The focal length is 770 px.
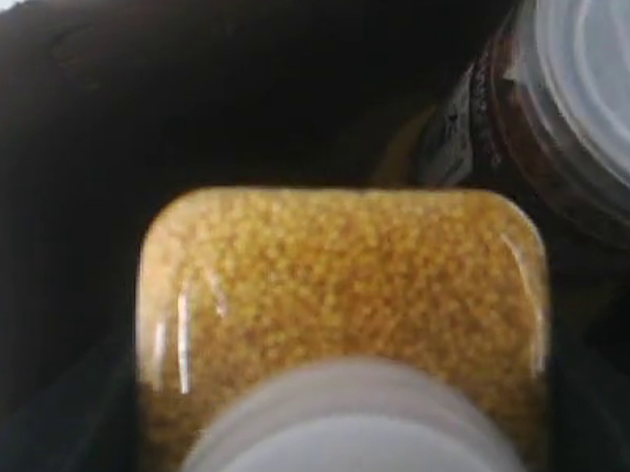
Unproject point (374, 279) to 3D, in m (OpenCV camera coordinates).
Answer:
(0.007, 0.005, 0.096)

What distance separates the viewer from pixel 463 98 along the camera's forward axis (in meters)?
0.191

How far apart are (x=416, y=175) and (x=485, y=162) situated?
2.37 inches

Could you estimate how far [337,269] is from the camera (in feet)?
0.315

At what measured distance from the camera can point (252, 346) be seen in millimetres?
95

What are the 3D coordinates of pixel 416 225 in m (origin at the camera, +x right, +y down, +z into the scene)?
(0.013, -0.001, 0.097)

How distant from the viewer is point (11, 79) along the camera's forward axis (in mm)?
163

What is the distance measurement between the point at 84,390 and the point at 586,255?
0.123 m

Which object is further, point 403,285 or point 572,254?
point 572,254

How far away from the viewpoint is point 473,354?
0.313 feet

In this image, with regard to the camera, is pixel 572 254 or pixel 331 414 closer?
pixel 331 414

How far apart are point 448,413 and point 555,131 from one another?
0.081 m

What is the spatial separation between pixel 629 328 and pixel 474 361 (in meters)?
0.177

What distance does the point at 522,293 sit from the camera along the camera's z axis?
97 millimetres

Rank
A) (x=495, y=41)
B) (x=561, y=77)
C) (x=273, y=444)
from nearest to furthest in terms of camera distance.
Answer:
1. (x=273, y=444)
2. (x=561, y=77)
3. (x=495, y=41)

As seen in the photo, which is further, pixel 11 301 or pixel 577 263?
pixel 577 263

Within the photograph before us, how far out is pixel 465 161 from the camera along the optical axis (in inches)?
7.49

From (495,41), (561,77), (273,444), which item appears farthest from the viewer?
(495,41)

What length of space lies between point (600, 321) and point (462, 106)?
10.6 cm

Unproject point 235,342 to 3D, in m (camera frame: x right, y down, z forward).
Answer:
(-0.009, 0.013, 0.095)

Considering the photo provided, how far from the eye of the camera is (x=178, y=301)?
9.5 cm

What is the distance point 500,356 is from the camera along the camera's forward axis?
9.6 cm
